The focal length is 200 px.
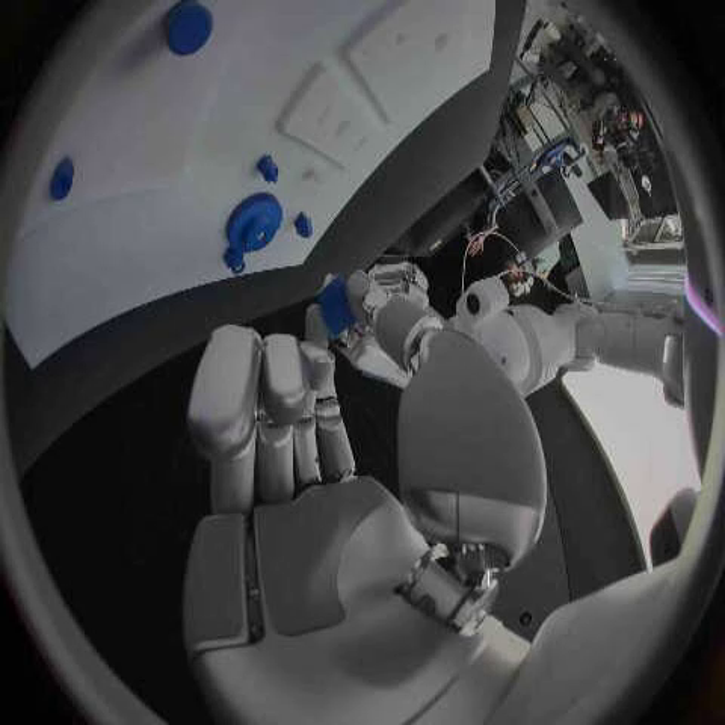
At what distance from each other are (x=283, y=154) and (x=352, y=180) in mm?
120

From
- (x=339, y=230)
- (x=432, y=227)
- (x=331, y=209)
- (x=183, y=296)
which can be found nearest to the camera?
(x=183, y=296)

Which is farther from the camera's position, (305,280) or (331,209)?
(305,280)

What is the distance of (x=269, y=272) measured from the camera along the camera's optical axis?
296 millimetres

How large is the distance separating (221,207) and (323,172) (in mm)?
113

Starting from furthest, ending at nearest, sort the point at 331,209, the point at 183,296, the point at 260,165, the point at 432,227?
the point at 432,227, the point at 331,209, the point at 183,296, the point at 260,165

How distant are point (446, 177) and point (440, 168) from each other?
8.5 cm

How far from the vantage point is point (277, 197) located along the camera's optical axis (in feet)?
0.563

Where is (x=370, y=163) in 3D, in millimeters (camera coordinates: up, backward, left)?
(205, -215, -18)

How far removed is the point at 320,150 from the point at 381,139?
8.6cm

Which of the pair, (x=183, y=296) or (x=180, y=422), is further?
(x=180, y=422)

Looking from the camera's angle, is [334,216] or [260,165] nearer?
[260,165]

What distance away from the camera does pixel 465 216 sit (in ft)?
3.650

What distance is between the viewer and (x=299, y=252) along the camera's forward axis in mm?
304

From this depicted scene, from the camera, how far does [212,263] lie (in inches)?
6.99

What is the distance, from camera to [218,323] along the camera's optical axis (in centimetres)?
28.5

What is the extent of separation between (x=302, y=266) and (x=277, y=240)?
13.1 cm

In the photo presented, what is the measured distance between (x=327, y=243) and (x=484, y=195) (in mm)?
1287

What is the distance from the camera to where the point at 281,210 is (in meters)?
0.179

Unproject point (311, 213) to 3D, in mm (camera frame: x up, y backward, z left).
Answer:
(156, -237, 59)

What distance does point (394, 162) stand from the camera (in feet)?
0.818

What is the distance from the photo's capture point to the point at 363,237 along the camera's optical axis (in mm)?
440

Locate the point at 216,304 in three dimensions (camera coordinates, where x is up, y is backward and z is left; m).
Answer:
(0.067, -0.251, 0.205)
